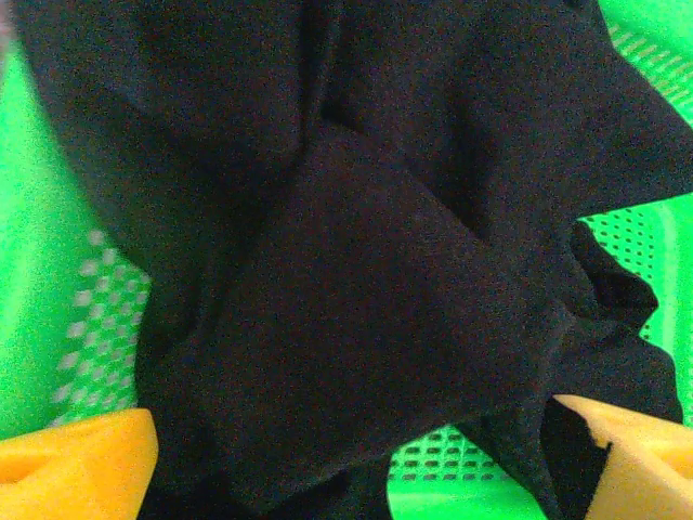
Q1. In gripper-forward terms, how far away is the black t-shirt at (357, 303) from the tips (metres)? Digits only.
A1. 0.008

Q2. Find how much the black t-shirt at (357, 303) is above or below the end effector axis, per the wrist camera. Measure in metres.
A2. up by 0.025

